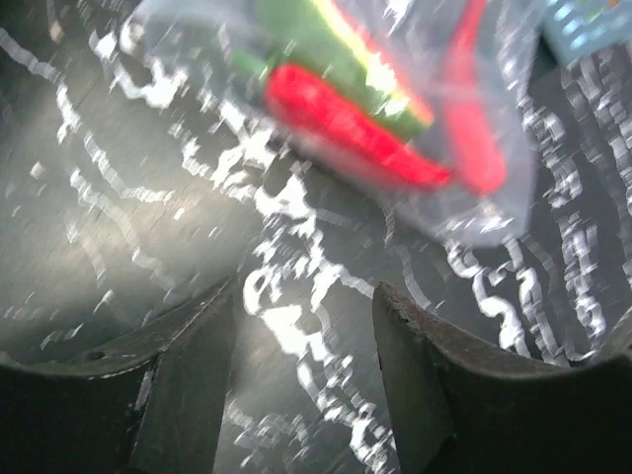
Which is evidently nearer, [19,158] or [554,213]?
[19,158]

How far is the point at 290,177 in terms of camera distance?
21.3cm

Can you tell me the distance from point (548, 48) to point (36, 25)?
40.0 cm

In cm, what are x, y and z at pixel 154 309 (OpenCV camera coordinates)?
(-6.9, 3.1, 17.3)

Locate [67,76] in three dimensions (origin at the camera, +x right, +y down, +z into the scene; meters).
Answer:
(-0.105, -0.071, 0.167)

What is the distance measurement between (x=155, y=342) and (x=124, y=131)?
0.126 metres

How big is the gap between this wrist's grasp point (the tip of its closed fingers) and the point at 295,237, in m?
0.064

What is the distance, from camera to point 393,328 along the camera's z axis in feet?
0.364

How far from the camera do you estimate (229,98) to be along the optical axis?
20.1 cm

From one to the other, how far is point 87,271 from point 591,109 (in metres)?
0.456

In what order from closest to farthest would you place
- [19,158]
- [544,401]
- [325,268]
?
[544,401]
[19,158]
[325,268]

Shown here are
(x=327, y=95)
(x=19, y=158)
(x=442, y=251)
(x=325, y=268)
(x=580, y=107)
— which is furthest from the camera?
(x=580, y=107)

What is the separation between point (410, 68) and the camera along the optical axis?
0.264 m

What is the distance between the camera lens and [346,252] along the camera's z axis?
8.82 inches

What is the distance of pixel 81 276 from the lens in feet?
0.527

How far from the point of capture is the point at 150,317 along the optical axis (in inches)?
6.75

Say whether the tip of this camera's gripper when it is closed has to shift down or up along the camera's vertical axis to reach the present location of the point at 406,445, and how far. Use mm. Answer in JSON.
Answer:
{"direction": "down", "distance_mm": 33}

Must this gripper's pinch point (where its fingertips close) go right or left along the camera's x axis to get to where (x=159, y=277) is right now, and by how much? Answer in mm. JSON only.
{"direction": "left", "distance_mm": 66}

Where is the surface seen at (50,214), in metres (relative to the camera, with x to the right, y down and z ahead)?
(-0.106, -0.010, 0.158)

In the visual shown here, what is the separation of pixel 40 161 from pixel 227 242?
3.36 inches

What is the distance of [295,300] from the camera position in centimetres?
20.6

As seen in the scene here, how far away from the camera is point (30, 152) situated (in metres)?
0.157

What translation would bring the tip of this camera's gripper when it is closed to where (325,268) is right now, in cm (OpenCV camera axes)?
(1.1, -0.3, 6.7)

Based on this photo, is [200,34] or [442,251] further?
[442,251]

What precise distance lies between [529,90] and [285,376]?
1.039 ft

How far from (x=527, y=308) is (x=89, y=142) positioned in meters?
0.311

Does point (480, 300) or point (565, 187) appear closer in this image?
point (480, 300)
